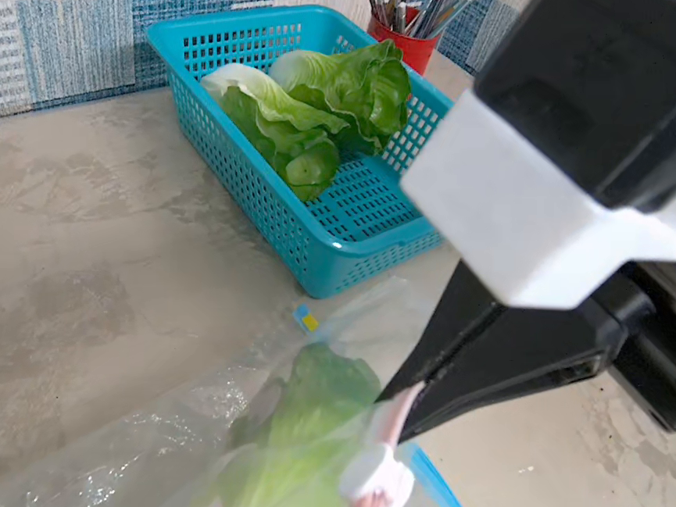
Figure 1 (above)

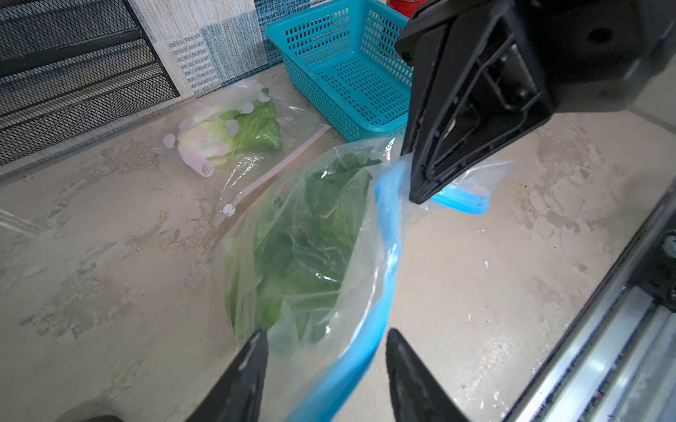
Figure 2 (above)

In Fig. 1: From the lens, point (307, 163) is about 51.5 centimetres away.
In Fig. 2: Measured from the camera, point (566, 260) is 34.3 centimetres away.
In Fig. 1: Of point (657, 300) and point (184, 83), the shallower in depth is point (657, 300).
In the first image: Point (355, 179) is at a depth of 60.7 centimetres.
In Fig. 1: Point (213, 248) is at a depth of 48.9 centimetres.
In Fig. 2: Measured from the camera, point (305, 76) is 43.3 centimetres away.
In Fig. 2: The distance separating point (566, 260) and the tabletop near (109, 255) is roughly 66.6 centimetres.
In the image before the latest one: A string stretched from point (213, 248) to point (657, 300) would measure 39.6 centimetres.
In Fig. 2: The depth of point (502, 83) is 10.5 centimetres.
